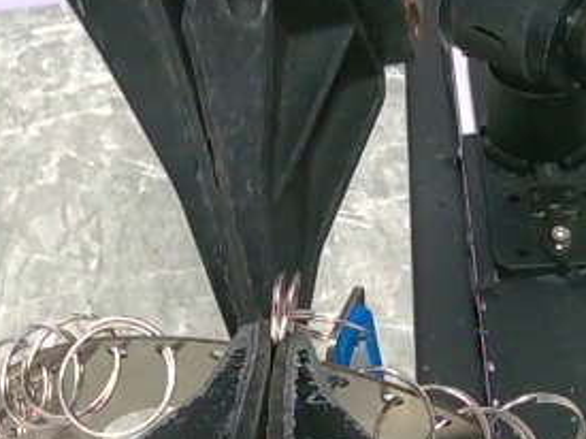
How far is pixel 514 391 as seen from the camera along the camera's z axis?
40.2 centimetres

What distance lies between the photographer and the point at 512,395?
0.40 m

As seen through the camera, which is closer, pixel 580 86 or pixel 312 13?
pixel 312 13

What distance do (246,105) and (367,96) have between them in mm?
54

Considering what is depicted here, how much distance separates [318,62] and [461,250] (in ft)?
0.99

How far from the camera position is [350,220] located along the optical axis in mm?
501

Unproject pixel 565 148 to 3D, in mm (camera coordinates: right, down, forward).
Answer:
(155, -40, 471)

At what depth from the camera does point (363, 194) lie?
513mm

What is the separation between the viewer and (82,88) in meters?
0.64

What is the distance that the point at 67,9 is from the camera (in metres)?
0.72

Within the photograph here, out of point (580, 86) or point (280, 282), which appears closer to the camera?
point (280, 282)

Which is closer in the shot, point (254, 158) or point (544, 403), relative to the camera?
point (254, 158)

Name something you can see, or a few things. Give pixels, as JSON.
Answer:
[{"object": "blue key", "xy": [352, 331]}]

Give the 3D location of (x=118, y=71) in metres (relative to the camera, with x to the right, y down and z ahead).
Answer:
(-0.034, -0.029, 0.166)

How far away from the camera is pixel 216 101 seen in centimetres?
16.2

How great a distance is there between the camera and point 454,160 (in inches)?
20.61

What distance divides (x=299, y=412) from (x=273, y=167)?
0.262 ft
